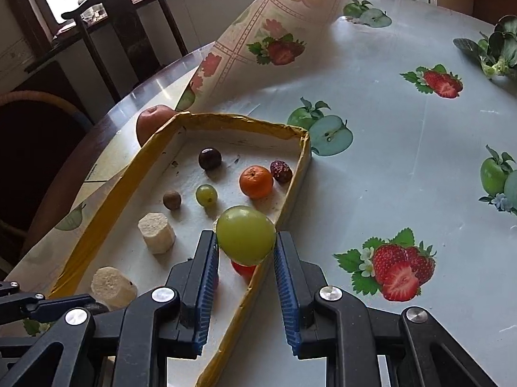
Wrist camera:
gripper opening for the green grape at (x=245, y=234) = 2.5 cm
